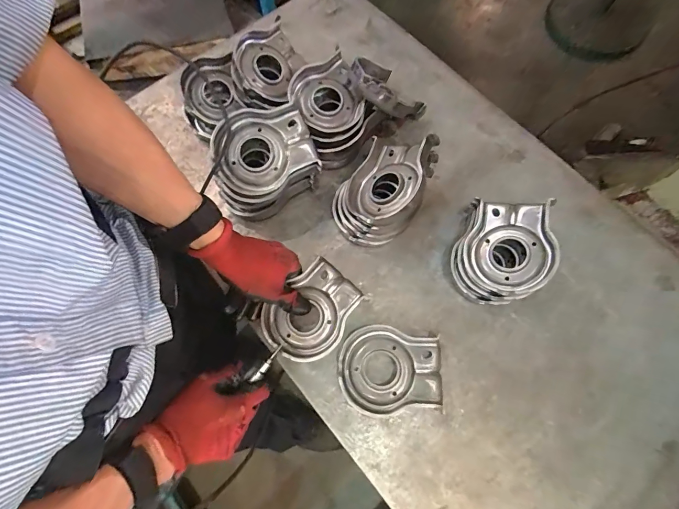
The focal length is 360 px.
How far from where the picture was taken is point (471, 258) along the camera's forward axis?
462 millimetres

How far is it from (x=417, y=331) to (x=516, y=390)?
140mm

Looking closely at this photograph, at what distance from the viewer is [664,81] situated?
123.3cm

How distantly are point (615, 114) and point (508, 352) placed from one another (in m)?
1.507

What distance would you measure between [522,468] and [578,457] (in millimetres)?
67

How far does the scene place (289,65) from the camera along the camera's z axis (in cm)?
56.9

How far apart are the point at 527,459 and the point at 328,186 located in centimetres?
43.1

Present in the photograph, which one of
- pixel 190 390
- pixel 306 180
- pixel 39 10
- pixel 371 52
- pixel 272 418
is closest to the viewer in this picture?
pixel 39 10

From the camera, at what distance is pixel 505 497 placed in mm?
406

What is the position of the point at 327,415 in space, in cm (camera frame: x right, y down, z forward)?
(-1.5, 19.3, 43.1)

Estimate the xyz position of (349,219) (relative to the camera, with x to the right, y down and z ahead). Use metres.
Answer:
(0.013, -0.045, 0.467)

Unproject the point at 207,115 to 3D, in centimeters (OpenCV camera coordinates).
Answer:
(-19.7, -20.7, 53.4)

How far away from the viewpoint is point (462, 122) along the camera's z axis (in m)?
0.589

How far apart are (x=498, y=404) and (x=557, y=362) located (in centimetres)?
9.5

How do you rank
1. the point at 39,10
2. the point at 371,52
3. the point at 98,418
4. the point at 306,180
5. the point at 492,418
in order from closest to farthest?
the point at 39,10 < the point at 98,418 < the point at 492,418 < the point at 306,180 < the point at 371,52

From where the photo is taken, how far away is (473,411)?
436mm

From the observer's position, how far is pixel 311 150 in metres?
0.487

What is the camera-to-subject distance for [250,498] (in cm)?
105.8

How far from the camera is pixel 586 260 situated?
481mm

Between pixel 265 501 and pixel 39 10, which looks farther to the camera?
pixel 265 501

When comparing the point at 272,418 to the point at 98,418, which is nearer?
the point at 98,418

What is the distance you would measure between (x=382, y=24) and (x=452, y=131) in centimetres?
25.5
